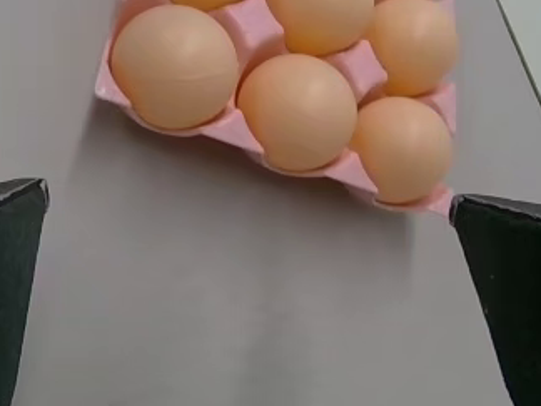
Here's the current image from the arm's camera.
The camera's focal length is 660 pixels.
The distance from the camera to the pink carton @ 266,34 is 9 inches.
The straight-line distance between the pink carton @ 266,34 and the spot at 500,356 is 6 inches.
The distance from the camera to the spot at 251,376 comes out to 8 inches.
In camera coordinates, the spot at 334,9 has a depth of 9 inches.
